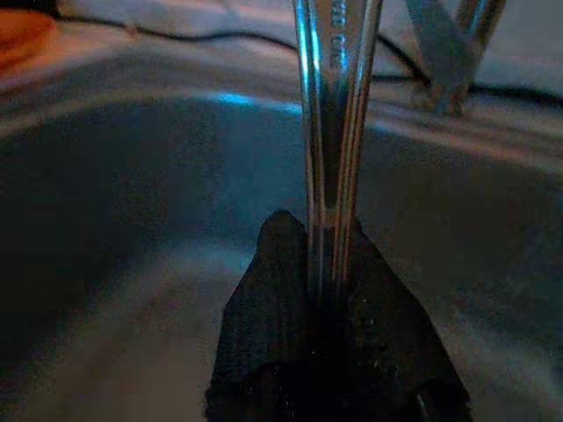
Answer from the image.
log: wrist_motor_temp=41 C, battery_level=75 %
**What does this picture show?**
It shows a shiny, upright metal object at a robot's black gripper, above the basin of a metal sink.

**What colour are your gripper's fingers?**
My gripper's fingers are black.

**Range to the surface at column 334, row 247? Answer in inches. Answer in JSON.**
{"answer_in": 2.6}

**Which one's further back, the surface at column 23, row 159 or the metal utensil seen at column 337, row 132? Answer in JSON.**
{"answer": "surface at column 23, row 159"}

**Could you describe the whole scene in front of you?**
I'm looking into a dim metal sink, with my dark gripper fingers at the bottom of the view around a long, shiny metal object with engraved markings. Behind the sink's rim there is a dark cable, part of a metal fixture at the upper right and something orange at the upper left.

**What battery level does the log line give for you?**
75 %

